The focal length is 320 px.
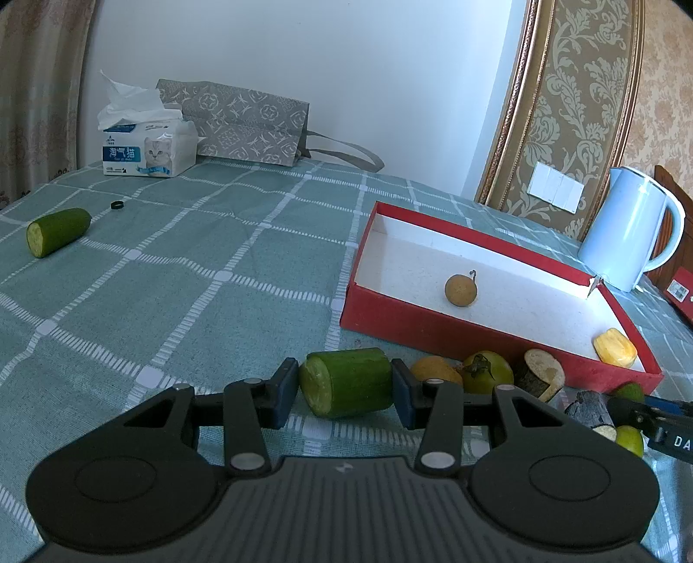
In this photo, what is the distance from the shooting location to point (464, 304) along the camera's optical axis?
0.843 ft

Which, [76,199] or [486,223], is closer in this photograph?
[76,199]

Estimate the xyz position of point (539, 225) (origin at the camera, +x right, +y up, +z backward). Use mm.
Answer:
(454, 148, -645)

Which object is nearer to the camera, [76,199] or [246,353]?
[246,353]

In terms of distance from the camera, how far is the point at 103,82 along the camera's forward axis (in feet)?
2.143

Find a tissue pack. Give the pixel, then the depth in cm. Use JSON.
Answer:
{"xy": [145, 149], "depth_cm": 35.9}

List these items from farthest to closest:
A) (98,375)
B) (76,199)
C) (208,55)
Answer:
(208,55) > (76,199) > (98,375)

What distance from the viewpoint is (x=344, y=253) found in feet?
1.008

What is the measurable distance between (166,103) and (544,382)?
1.894 ft

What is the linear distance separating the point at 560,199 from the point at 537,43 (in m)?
0.420

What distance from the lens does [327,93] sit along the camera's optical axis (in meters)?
0.705

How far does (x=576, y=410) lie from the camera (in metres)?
0.152

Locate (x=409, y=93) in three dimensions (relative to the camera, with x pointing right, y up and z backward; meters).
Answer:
(0.164, 0.488, -0.692)

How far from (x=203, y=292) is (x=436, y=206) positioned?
1.391 feet

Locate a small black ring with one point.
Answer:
[117,205]

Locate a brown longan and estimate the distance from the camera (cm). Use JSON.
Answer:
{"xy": [460, 290], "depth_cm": 25.1}

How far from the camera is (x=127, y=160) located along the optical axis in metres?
0.364

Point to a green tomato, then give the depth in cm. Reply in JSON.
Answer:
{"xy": [486, 371], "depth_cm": 16.3}

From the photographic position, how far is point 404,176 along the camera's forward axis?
2.643 feet

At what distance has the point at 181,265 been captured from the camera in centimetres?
23.1

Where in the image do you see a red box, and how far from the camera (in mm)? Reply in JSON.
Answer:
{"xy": [433, 335], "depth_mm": 198}

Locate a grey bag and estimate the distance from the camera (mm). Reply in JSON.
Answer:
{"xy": [242, 123], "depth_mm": 479}

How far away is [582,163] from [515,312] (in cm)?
69.8
